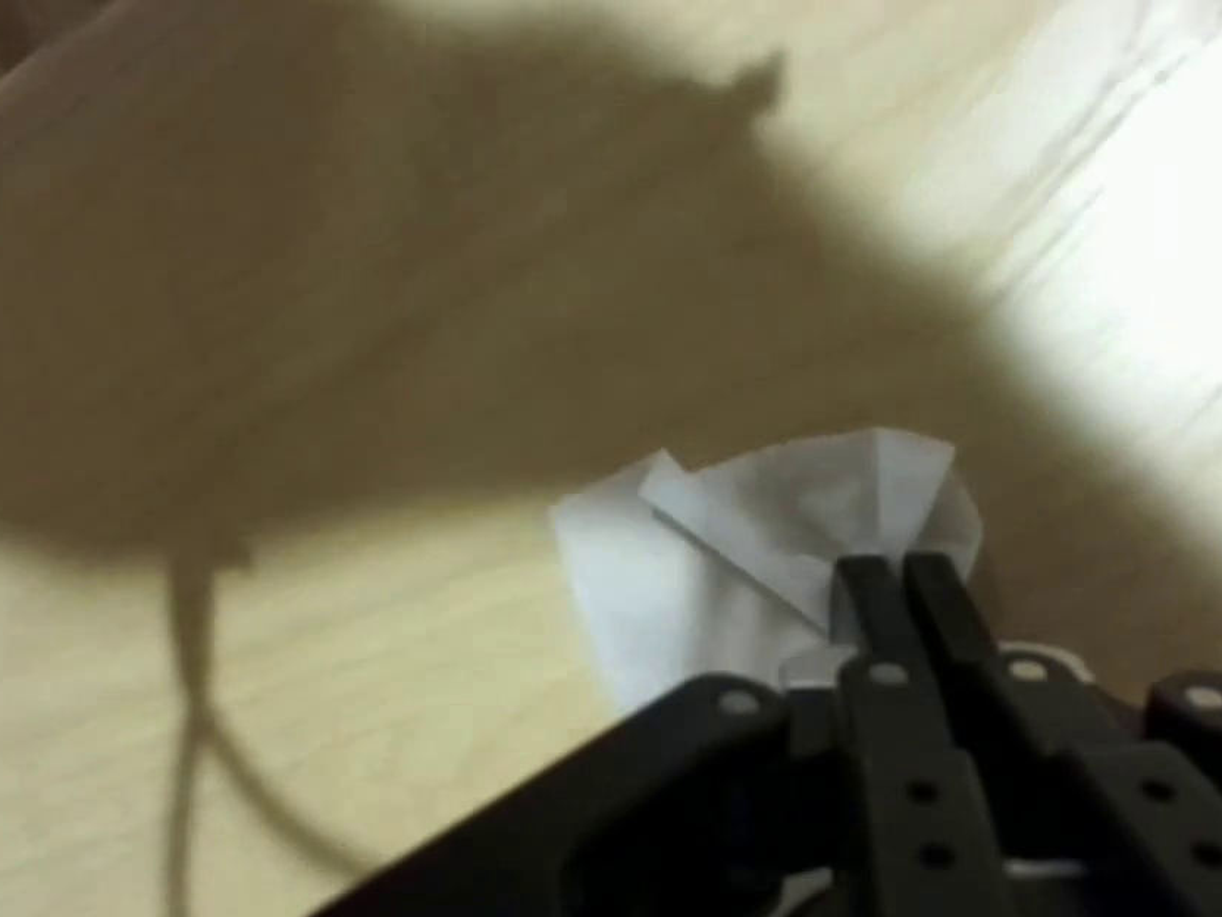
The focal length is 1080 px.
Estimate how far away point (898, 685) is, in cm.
12.7
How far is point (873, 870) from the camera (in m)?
0.087
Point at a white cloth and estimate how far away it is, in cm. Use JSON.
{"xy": [698, 548], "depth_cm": 18.0}
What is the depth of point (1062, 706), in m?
0.123
